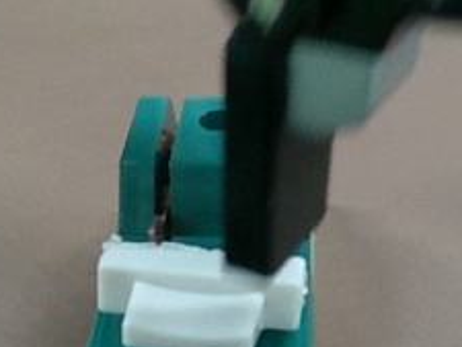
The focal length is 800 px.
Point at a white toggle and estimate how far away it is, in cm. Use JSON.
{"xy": [200, 304], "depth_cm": 14.1}
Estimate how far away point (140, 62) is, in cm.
30.4
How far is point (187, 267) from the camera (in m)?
0.145
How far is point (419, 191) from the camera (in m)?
0.237
